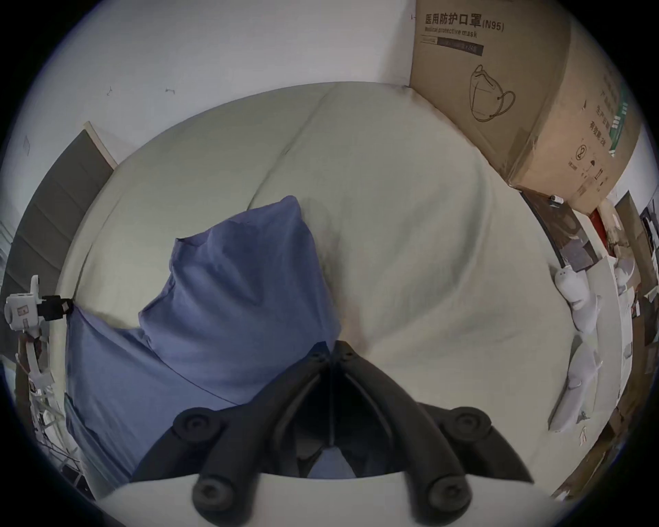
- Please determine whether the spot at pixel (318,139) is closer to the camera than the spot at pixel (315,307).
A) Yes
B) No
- B
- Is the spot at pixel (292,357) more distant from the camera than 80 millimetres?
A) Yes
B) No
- A
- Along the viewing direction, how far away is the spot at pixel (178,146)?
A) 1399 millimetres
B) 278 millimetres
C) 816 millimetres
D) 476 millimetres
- B
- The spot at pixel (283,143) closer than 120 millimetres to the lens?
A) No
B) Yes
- A
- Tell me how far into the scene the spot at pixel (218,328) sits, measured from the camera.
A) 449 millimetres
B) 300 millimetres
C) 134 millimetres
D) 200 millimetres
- C
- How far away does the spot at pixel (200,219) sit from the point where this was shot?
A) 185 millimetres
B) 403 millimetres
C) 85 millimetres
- A
